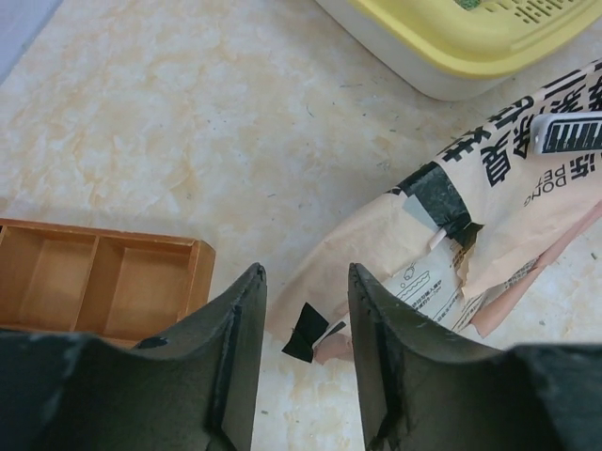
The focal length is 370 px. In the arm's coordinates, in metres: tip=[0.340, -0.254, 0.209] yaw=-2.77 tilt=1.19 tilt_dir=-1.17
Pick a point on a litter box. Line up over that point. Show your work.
Litter box: pixel (452, 52)
Spot straight below the gripper: (313, 286)
Error right in the image ≈ 0.113 m
Error up in the image ≈ 0.206 m
Image right, in the arm's axes = (cos(yaw), sin(yaw)) = (cos(-2.77), sin(-2.77)) = (-0.932, -0.363)
Image up, in the arm's axes = (-sin(yaw), cos(yaw)) = (0.363, -0.932)
Move = error right × image right + error up × image up = 0.113 × (-0.932, -0.363) + 0.206 × (0.363, -0.932) = (-0.031, -0.233) m
Target = tip + move = (0.340, -0.254) + (-0.031, -0.233) = (0.309, -0.487) m
Distance to move = √((-0.031)² + (-0.233)²) = 0.235 m
Already lined up (within 0.02 m)? 0.235 ≥ 0.02, so no
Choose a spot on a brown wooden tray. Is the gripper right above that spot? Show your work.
Brown wooden tray: pixel (118, 286)
Spot straight below the gripper: (313, 286)
Error right in the image ≈ -0.193 m
Error up in the image ≈ 0.025 m
Image right, in the arm's axes = (cos(yaw), sin(yaw)) = (cos(-2.77), sin(-2.77)) = (-0.932, -0.363)
Image up, in the arm's axes = (-sin(yaw), cos(yaw)) = (0.363, -0.932)
Move = error right × image right + error up × image up = -0.193 × (-0.932, -0.363) + 0.025 × (0.363, -0.932) = (0.189, 0.047) m
Target = tip + move = (0.340, -0.254) + (0.189, 0.047) = (0.529, -0.207) m
Distance to move = √(0.189² + 0.047²) = 0.195 m
Lined up (within 0.02 m)? 0.195 ≥ 0.02, so no
